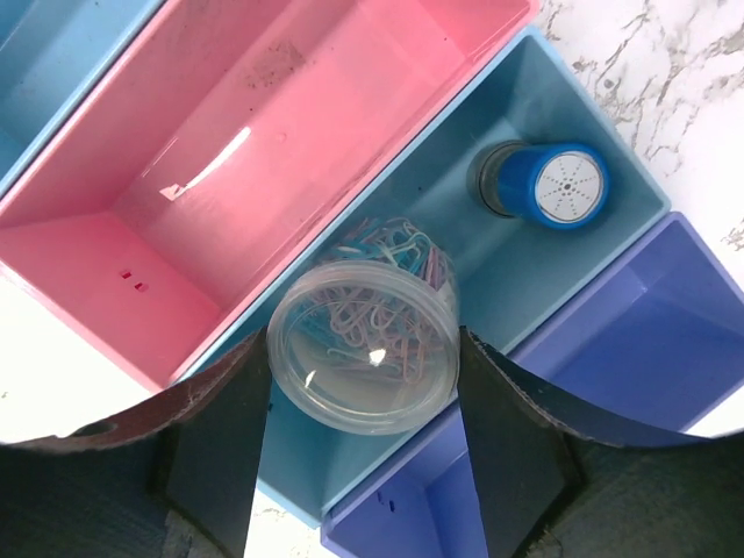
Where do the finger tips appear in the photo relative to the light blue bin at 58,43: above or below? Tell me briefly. In the photo, the finger tips are below the light blue bin at 58,43.
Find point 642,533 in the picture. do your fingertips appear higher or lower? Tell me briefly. The fingertips are higher in the picture.
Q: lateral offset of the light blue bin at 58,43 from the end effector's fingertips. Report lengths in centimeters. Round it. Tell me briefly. Around 13 cm left.
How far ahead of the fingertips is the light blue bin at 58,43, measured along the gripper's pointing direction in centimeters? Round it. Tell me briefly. Looks like 11 cm.
